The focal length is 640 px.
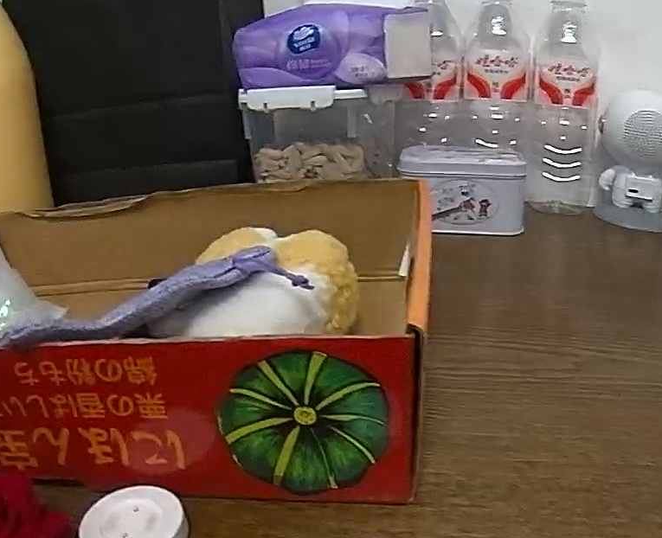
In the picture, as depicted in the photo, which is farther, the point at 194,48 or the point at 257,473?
the point at 194,48

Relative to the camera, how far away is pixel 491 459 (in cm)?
24.8

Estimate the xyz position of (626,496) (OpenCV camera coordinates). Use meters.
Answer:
(0.115, 0.084, 0.219)

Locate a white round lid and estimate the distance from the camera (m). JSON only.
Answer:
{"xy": [133, 533], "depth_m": 0.206}

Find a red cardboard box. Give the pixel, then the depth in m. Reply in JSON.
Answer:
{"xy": [106, 425], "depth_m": 0.225}

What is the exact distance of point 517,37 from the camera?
0.567m

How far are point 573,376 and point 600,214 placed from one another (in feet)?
1.099

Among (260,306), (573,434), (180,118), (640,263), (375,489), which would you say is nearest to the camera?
(375,489)

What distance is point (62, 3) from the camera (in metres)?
0.567

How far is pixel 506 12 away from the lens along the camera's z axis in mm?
571

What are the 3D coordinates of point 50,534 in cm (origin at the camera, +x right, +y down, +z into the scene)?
(-9.8, 8.4, 19.1)

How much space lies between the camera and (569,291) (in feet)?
1.366

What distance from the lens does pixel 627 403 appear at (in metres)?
0.281

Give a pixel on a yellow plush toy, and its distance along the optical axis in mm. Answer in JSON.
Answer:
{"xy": [294, 278], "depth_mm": 288}

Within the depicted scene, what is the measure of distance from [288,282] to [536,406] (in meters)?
0.129

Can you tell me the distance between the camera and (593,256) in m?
0.487

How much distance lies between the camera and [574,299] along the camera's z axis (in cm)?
40.3

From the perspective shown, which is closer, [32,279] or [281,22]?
[32,279]

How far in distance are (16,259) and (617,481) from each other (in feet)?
1.454

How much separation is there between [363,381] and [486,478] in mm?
75
